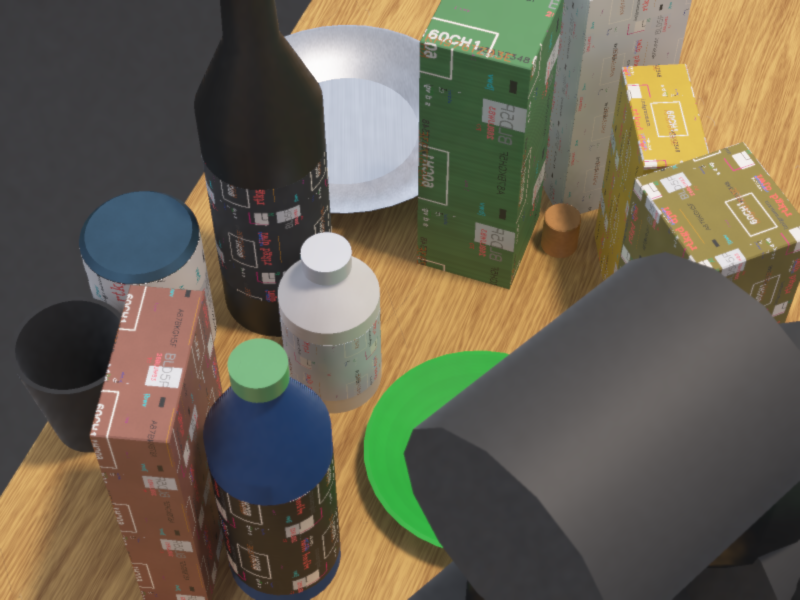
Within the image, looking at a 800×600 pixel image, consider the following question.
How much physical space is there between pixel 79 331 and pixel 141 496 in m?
0.188

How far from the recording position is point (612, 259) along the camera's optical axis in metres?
0.973

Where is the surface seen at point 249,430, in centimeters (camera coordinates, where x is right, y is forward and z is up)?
(-7.6, 74.0, -6.6)

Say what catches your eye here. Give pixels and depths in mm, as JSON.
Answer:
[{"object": "cylinder", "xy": [561, 230], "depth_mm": 1002}]

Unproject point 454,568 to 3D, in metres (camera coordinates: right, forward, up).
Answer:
(0.025, 0.667, -0.122)

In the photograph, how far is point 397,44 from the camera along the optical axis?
1.130 metres

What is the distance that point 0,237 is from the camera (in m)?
1.860

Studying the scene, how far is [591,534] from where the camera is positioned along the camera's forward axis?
457 mm

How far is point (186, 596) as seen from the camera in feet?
2.814

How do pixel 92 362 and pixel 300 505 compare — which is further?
pixel 92 362

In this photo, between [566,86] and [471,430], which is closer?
[471,430]

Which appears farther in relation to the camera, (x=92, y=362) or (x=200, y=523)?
(x=92, y=362)

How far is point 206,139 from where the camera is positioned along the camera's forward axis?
852 millimetres

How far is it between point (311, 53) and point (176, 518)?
0.469m

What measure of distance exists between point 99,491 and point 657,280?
0.504m

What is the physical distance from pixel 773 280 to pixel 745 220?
3.9 centimetres

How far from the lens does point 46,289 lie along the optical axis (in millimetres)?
1810

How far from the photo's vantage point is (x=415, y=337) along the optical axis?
38.80 inches
